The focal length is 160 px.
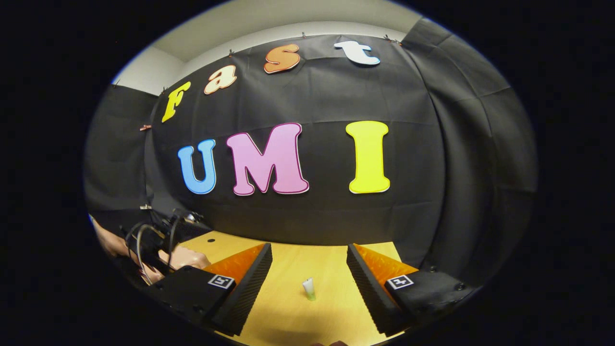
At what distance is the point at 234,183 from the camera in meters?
0.668

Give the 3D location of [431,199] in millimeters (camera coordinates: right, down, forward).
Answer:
(539, 111, 511)

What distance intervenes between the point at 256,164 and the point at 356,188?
0.424 m

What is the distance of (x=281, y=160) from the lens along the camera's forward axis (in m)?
0.602

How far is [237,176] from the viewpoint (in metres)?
0.655

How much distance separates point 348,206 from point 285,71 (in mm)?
755

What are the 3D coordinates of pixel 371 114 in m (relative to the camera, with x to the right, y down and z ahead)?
(0.247, -0.278, 0.520)

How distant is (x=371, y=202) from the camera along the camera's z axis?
56.9 cm

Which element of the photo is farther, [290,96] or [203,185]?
[203,185]

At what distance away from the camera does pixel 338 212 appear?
1.976 feet

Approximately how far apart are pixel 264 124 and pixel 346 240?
0.689 meters

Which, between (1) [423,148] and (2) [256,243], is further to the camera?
(2) [256,243]

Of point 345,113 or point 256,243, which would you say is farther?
point 256,243

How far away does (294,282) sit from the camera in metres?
0.408

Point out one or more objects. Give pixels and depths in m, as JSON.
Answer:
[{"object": "small tube", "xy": [309, 289], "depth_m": 0.292}]

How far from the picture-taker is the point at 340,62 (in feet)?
1.668

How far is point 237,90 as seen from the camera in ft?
2.012

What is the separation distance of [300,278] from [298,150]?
544 millimetres
